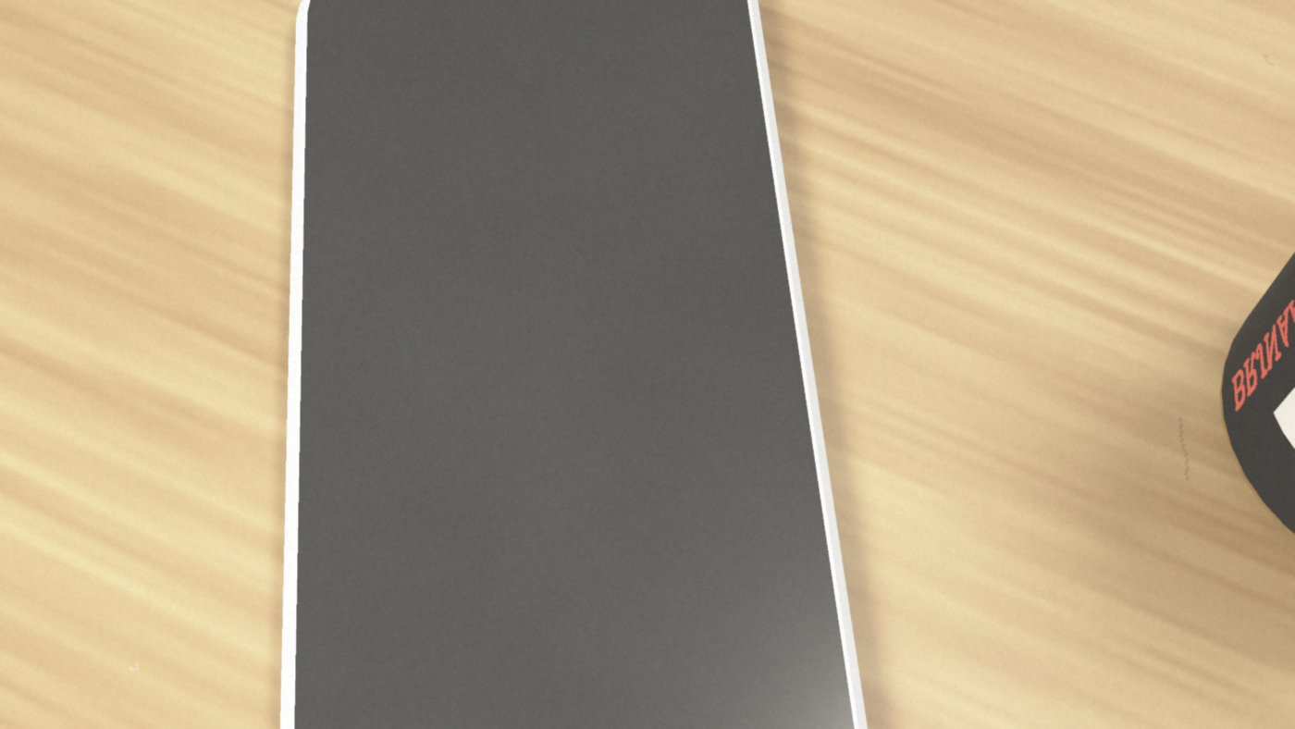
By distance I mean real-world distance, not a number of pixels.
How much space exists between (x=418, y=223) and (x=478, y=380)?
2.9 cm

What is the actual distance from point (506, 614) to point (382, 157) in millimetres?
77

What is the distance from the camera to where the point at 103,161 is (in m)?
0.258

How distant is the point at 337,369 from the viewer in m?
0.232

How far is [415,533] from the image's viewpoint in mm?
221

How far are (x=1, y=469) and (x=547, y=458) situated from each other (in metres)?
0.079

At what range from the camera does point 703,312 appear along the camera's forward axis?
0.239 metres

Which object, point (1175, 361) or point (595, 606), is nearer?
point (595, 606)

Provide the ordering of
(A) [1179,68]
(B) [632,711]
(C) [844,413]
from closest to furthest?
(B) [632,711], (C) [844,413], (A) [1179,68]

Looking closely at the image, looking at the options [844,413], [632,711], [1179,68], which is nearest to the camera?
[632,711]

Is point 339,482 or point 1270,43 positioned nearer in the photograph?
point 339,482

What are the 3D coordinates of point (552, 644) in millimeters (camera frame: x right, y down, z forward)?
(-13, 37, 214)

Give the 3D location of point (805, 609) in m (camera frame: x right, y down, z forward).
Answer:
(0.021, 0.033, 0.217)

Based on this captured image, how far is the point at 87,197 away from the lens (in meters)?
0.254

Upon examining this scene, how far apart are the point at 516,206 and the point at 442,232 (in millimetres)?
12

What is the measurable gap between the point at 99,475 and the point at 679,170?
0.098 meters

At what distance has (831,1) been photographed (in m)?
0.278

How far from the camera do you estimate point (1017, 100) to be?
0.270m

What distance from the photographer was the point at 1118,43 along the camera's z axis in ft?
0.906

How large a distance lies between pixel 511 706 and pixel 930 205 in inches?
4.19

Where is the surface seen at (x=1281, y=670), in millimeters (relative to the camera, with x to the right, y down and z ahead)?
(88, 43, 224)

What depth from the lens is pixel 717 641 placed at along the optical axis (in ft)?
0.705

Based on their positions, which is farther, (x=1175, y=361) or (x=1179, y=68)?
(x=1179, y=68)
